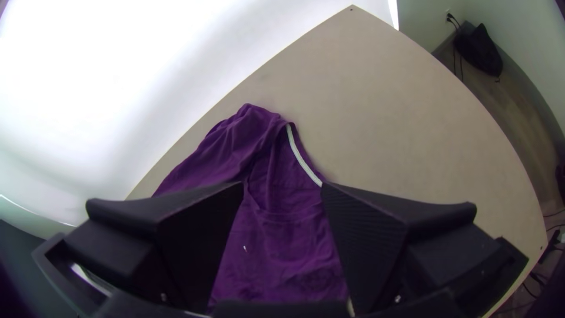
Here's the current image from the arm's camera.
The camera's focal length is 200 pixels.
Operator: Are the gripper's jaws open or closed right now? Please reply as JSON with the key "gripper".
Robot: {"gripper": "open"}
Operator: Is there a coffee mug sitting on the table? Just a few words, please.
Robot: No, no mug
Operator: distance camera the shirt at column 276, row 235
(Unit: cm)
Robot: 31.0 centimetres
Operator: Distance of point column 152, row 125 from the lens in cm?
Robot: 52.3 centimetres
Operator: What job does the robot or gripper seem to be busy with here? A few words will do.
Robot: Handling or folding a garment
